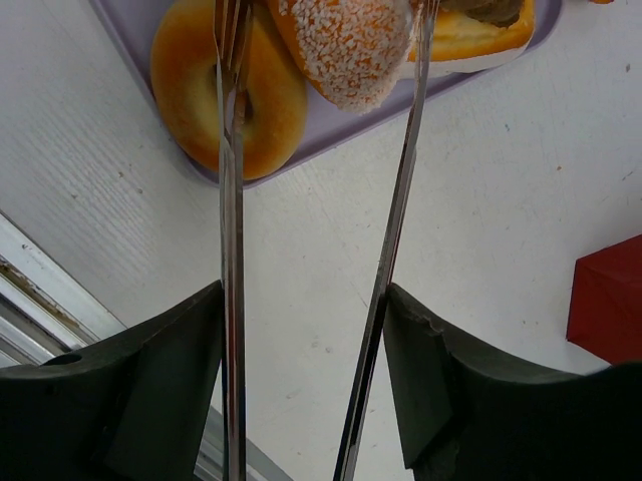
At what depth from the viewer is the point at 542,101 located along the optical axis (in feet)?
1.113

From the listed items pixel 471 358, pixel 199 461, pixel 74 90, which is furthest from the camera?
pixel 199 461

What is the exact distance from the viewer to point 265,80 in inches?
7.65

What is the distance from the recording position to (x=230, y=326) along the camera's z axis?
0.431ft

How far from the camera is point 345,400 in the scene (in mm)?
383

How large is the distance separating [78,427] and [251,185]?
22.4 cm

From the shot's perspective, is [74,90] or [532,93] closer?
[74,90]

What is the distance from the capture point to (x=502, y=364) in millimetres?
73

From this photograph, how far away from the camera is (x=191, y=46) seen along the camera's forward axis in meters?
0.184

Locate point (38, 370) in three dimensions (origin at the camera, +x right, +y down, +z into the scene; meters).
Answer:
(-0.048, 0.021, 0.066)

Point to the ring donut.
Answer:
[196,95]

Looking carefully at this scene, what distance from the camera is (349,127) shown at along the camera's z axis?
0.283m

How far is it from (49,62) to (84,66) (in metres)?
0.017

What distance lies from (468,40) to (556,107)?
15.5 centimetres

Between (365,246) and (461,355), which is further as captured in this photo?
(365,246)

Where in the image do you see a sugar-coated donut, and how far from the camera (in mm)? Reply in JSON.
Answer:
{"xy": [346, 45], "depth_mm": 162}

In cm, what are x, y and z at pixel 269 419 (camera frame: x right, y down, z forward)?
(-4.8, 15.8, 35.7)

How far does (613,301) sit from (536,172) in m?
0.169

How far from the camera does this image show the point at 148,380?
3.19 inches
